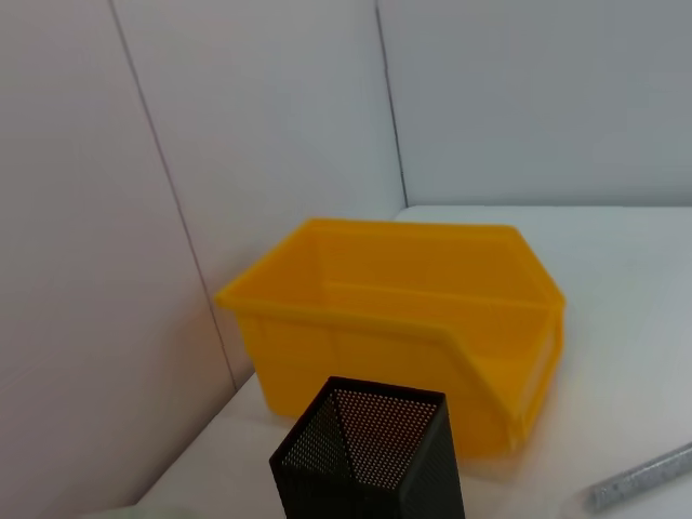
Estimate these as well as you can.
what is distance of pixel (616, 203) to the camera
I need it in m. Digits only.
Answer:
0.786
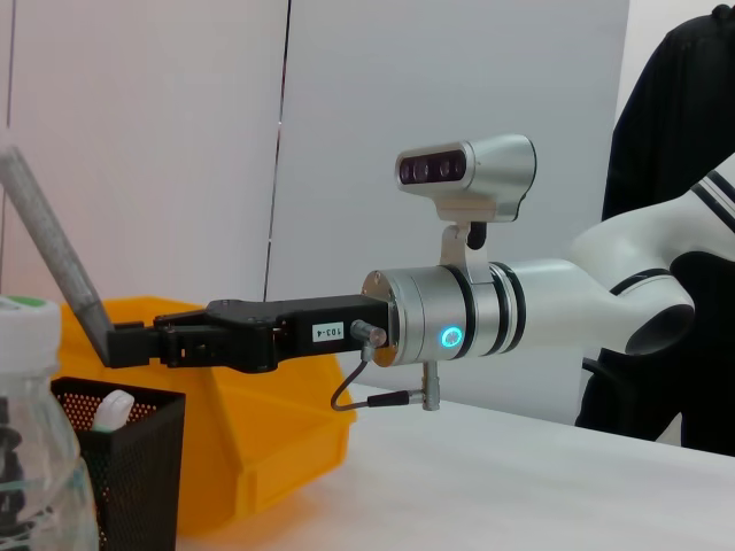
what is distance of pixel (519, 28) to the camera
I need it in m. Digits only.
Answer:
0.811
